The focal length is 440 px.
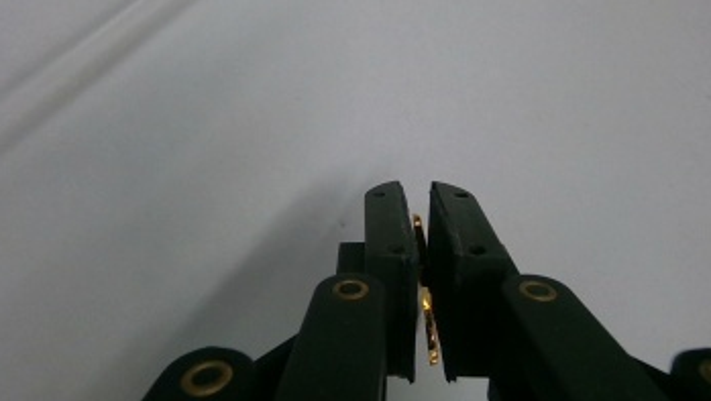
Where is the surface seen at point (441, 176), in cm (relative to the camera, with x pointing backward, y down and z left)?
(-14.5, -0.8, -2.8)

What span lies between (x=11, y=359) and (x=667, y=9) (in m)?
0.274

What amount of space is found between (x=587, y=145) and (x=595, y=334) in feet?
0.403

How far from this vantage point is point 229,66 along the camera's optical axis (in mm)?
139

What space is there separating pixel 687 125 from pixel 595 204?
0.220 ft

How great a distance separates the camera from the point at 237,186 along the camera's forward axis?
0.423ft

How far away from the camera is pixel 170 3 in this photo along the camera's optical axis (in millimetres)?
141

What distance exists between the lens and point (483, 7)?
0.171 metres

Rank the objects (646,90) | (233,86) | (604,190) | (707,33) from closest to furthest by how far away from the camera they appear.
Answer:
(233,86) → (604,190) → (646,90) → (707,33)

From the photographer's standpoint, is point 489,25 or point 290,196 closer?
point 290,196

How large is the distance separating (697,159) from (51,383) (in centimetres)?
23.0

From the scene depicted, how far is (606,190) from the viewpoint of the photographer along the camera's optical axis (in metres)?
0.159

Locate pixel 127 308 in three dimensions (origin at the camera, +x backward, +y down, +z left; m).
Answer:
(-0.114, 0.027, 0.057)

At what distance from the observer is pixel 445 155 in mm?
147

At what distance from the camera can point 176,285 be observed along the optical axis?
0.118 metres

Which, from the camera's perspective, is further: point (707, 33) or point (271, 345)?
point (707, 33)

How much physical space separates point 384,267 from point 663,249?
0.132m

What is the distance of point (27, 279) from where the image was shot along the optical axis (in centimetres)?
11.1

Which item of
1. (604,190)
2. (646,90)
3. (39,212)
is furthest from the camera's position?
(646,90)

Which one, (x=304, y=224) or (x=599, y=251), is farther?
(x=599, y=251)

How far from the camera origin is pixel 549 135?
160 millimetres

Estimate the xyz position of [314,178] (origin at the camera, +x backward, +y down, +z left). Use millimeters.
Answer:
(-135, -7, 12)

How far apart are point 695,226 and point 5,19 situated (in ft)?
0.792
